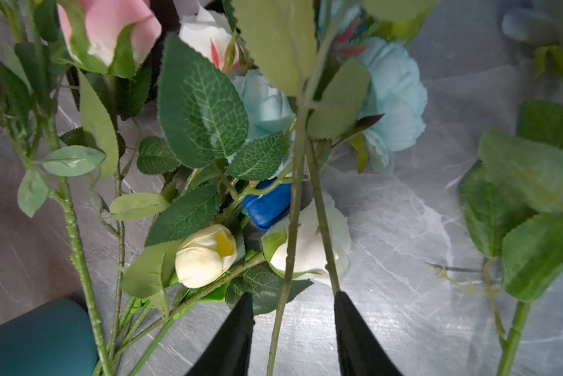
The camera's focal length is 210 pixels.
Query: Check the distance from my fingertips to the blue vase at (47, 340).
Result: Around 289 mm
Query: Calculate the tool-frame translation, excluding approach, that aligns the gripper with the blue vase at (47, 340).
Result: 248 mm left, then 138 mm down
